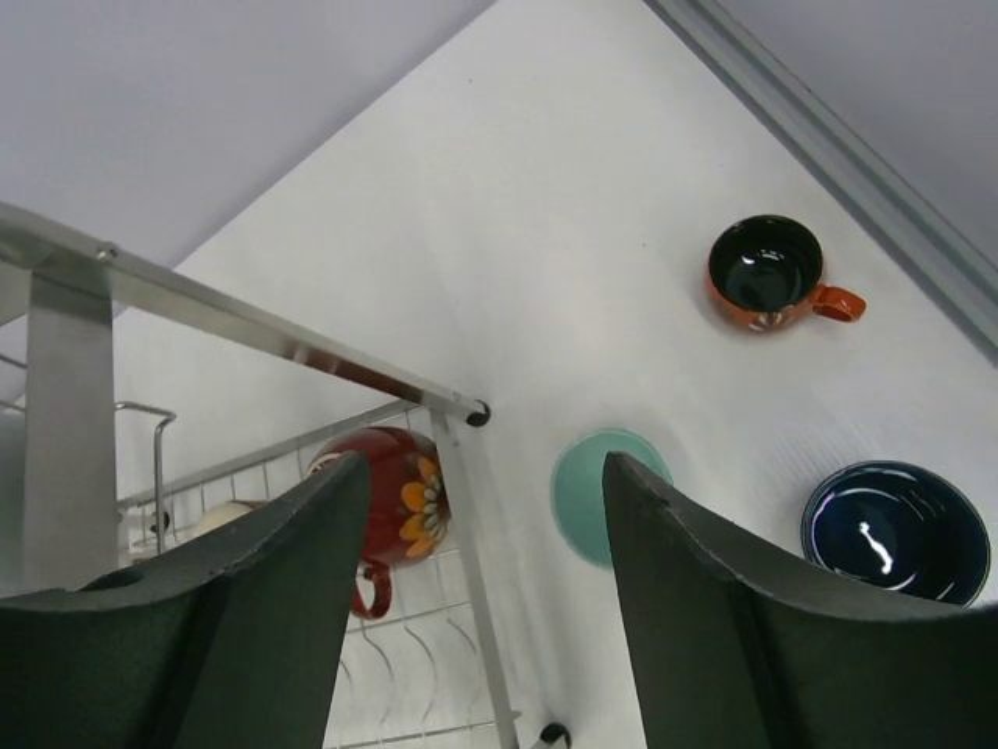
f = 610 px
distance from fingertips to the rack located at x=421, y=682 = 42.0 cm.
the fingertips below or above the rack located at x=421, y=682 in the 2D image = Above.
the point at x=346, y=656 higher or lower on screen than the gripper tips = Lower.
